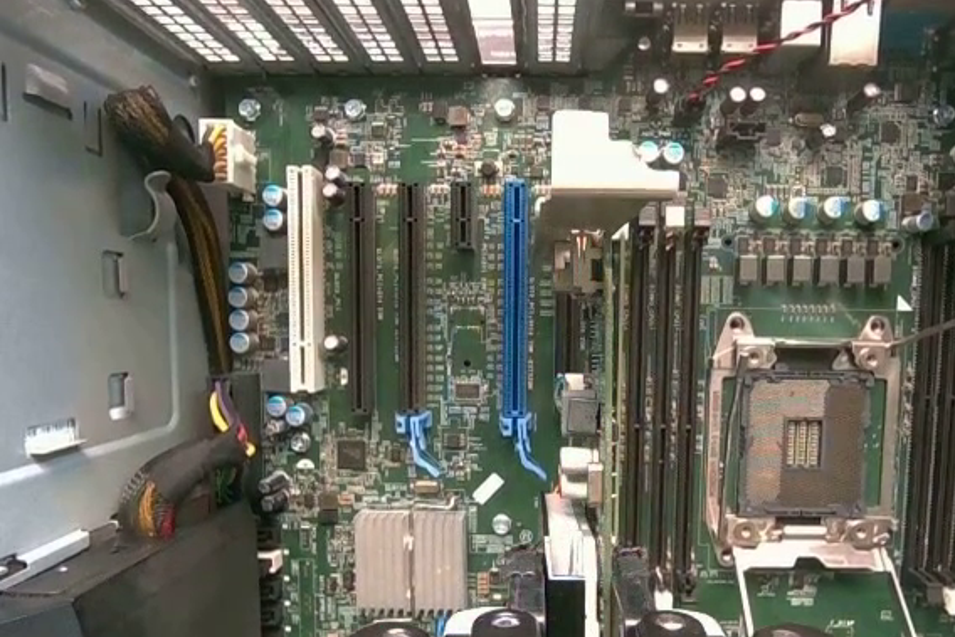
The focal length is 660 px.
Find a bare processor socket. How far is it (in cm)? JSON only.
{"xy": [806, 439], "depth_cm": 26.6}
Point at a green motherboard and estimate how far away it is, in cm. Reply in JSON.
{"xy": [419, 135], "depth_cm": 25.9}
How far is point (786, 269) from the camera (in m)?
0.258
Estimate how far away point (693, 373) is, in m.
0.262
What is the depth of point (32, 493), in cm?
17.4
